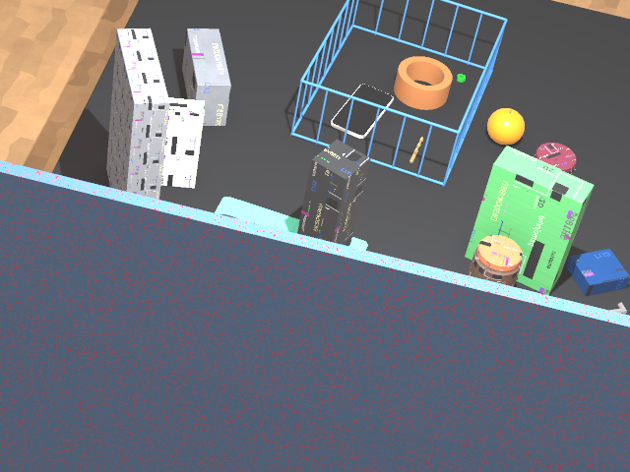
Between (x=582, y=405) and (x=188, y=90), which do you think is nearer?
(x=582, y=405)

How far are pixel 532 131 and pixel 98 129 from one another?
0.84m

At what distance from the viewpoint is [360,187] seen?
252.6 cm

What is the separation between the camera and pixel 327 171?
246.4 centimetres

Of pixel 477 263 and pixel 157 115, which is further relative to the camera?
pixel 477 263

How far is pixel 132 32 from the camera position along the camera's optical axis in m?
2.47

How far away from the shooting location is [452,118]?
2933mm

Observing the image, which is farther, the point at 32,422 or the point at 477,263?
the point at 477,263

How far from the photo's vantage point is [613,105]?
9.981 feet

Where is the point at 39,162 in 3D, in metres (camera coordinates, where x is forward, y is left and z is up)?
(3.633, 0.663, 0.177)

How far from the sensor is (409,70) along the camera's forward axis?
9.759ft

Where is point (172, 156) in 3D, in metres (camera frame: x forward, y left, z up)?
(2.625, 0.248, 0.138)

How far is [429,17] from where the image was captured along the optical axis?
3.02 metres

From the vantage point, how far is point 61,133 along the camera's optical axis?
12.208ft

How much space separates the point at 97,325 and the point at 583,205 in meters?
0.88

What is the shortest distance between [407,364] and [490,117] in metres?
1.03

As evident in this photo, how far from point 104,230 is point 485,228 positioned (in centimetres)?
89.4
